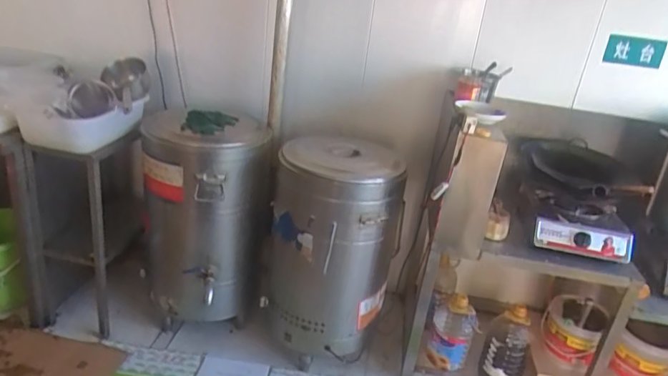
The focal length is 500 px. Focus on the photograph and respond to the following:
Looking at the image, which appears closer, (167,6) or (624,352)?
(624,352)

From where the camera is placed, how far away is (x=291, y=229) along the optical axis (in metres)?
1.611

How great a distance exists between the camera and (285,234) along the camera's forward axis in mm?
1637

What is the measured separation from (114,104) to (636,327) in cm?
183.2

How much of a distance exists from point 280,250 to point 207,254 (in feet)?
0.918

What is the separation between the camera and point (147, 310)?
1.857m

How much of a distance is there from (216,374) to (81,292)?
0.590m

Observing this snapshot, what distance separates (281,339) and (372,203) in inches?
23.59

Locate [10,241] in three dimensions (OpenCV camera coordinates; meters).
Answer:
(-1.064, 0.177, 1.637)

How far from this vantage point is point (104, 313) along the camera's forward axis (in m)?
1.792

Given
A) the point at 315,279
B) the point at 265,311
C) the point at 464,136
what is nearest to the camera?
the point at 464,136

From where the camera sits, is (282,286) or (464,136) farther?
(282,286)

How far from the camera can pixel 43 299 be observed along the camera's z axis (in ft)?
5.725

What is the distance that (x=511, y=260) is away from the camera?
151.4 centimetres

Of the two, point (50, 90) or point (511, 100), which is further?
point (511, 100)

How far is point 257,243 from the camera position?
68.34 inches

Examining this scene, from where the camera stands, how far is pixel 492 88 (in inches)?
72.82

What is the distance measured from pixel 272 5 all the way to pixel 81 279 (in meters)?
1.156

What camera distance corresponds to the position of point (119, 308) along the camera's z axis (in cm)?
188.1

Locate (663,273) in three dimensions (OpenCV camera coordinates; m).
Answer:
(1.002, 0.260, 1.516)

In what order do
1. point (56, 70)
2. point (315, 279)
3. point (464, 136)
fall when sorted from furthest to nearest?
point (56, 70) → point (315, 279) → point (464, 136)

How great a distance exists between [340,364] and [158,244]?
0.760 meters

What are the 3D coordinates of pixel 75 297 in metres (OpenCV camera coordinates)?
(-0.943, 0.400, 1.817)
